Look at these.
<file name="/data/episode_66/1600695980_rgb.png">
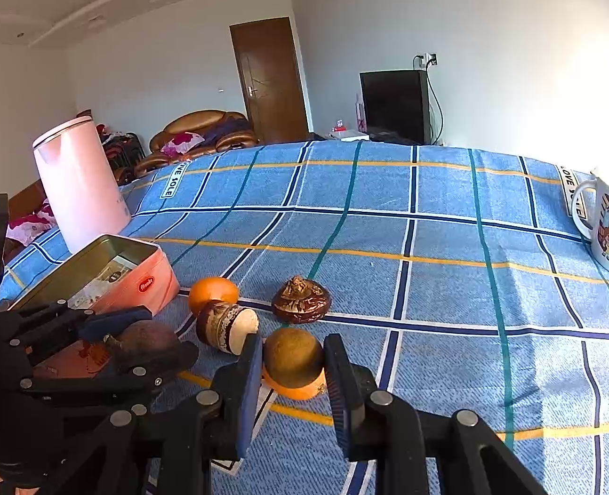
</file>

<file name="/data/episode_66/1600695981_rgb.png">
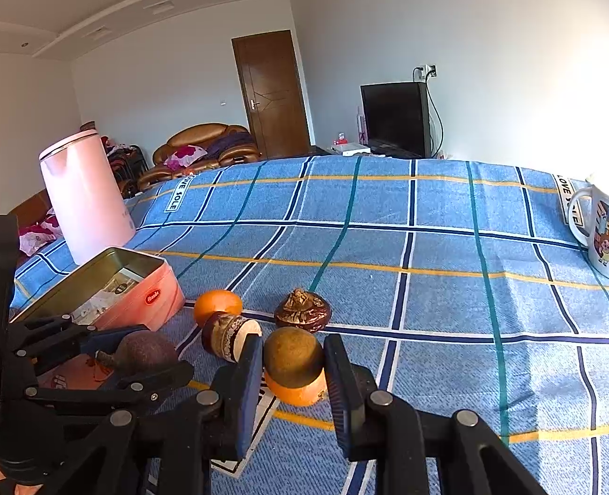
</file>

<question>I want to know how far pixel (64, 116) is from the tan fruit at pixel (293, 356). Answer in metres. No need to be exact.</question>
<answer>It's about 4.83 m.</answer>
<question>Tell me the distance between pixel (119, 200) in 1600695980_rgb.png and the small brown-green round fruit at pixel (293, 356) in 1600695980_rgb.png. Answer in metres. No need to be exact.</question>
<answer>Straight line: 0.47 m.</answer>
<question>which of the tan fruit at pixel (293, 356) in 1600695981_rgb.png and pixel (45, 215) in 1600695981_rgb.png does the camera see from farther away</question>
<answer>Pixel (45, 215) in 1600695981_rgb.png is further away.</answer>
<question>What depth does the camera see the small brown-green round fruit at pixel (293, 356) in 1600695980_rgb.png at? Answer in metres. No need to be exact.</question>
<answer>It's about 0.11 m away.</answer>
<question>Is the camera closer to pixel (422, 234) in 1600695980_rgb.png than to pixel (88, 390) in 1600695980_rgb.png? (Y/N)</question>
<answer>N</answer>
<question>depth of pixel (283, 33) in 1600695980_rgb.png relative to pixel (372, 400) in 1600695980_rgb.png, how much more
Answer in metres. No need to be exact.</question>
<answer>Pixel (283, 33) in 1600695980_rgb.png sits 3.42 m further back.</answer>
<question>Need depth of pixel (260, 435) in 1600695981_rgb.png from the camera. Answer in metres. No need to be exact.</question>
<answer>Roughly 0.14 m from the viewpoint.</answer>
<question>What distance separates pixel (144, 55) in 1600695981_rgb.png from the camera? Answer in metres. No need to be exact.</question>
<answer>Roughly 3.10 m from the viewpoint.</answer>
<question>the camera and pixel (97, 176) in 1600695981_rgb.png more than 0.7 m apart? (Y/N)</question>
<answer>N</answer>
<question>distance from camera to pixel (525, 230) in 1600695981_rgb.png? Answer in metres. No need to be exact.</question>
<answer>Estimated at 0.27 m.</answer>
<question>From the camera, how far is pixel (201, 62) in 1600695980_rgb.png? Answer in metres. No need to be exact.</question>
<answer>Looks like 3.39 m.</answer>
